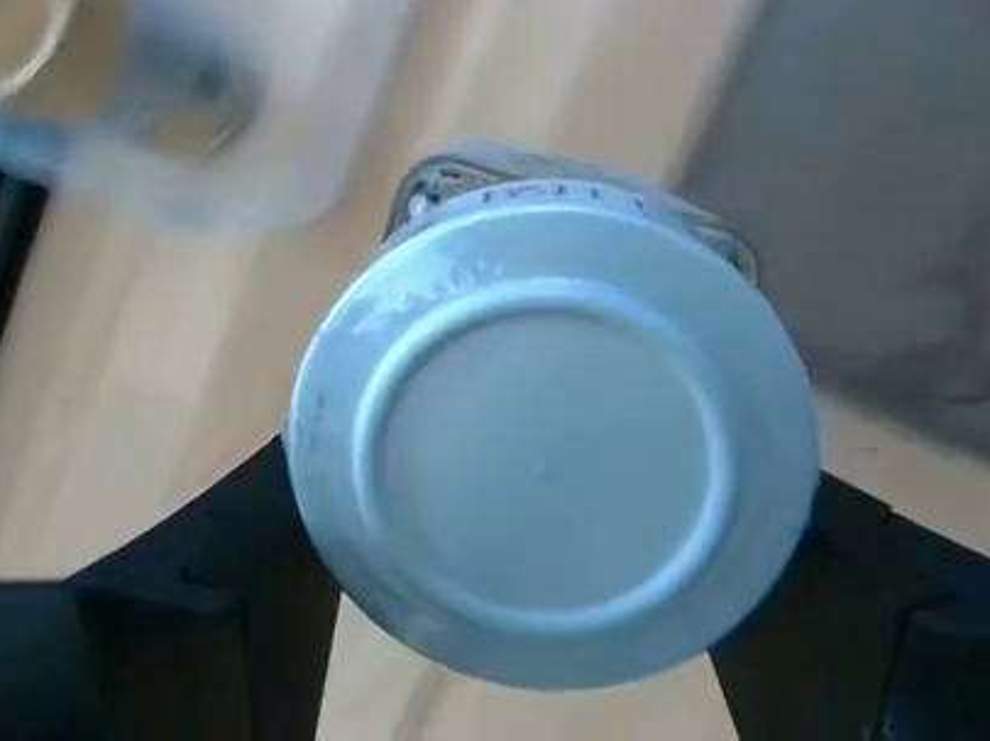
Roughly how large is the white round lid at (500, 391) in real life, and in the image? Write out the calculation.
Real size ≈ 4.6 cm
Edge pixels: (374, 264), (731, 622)
Size in pixels = √((731 - 374)² + (622 - 264)²) = 506 px
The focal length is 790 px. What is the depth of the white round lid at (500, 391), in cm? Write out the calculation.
Depth = focal length × real size / size in pixels = 790 × 4.6 / 506 = 7.2 cm
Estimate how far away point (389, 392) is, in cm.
7.0
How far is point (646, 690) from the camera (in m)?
0.29
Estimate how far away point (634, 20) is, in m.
0.28
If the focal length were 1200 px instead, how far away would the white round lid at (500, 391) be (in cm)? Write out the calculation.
Depth = focal length × real size / size in pixels = 1200 × 4.6 / 506 = 10.9 cm
